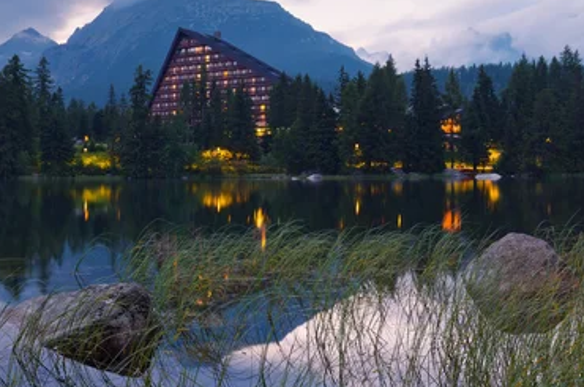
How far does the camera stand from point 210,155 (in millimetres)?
71372

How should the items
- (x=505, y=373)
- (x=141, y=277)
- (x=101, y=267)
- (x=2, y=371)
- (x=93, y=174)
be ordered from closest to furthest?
1. (x=505, y=373)
2. (x=2, y=371)
3. (x=141, y=277)
4. (x=101, y=267)
5. (x=93, y=174)

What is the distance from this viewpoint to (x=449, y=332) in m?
5.81

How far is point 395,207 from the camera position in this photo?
29573mm

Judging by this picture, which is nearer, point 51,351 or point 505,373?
point 505,373

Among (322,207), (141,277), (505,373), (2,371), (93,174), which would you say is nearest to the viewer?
(505,373)

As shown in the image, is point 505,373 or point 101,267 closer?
point 505,373

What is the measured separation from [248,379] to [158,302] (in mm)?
2597

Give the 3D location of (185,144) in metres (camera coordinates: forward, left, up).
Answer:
(67.80, 11.30, 5.18)

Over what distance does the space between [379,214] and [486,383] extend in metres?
21.6

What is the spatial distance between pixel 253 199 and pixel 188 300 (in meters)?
26.7

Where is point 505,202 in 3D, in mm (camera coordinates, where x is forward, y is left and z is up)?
(32775, -10596, -477)

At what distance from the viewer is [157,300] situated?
779cm

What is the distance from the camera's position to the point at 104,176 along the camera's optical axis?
6564 cm

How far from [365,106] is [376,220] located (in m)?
44.7

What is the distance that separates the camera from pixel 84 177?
64.3 metres

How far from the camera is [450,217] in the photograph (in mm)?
24671

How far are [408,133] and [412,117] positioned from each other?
6.18 feet

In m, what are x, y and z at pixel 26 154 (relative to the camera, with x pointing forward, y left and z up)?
(62.60, 26.41, 3.92)

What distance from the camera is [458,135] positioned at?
80.9 metres

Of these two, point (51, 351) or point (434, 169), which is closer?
point (51, 351)

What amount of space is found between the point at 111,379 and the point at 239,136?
6634 centimetres

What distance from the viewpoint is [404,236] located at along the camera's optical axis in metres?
11.5
